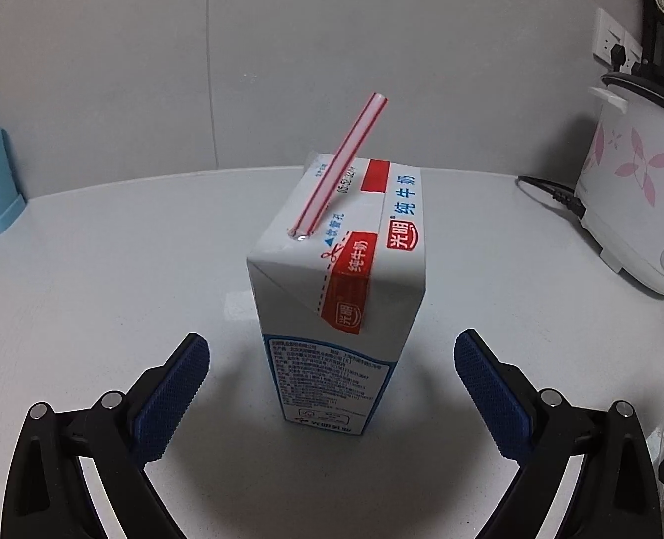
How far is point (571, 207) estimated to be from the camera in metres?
0.291

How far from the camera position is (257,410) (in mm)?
142

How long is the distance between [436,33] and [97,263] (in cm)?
40.6

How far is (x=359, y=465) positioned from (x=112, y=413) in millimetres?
111

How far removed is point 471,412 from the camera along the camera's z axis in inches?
5.66

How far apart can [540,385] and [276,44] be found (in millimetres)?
364

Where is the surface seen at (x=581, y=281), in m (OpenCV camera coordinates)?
(0.245, 0.016, 0.226)

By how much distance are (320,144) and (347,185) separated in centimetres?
26.4

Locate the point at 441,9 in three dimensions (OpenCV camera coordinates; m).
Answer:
(0.120, -0.277, 0.223)

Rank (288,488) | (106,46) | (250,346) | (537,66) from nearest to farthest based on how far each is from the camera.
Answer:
(288,488), (250,346), (106,46), (537,66)

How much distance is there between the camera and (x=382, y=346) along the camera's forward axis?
0.258 ft

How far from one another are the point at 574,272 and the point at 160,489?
365mm

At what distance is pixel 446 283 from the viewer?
21.7cm

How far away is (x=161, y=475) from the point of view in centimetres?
10.6

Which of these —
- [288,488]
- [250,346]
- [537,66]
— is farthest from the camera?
[537,66]

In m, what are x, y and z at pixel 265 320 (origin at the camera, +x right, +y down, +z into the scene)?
(-0.018, 0.014, 0.082)

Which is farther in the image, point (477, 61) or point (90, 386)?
point (477, 61)

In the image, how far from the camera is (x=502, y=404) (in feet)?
0.237

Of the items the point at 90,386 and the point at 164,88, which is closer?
the point at 90,386

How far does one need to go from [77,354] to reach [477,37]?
478mm

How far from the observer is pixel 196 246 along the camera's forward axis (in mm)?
229

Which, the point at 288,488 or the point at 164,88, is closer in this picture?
the point at 288,488

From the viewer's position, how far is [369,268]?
0.065 meters
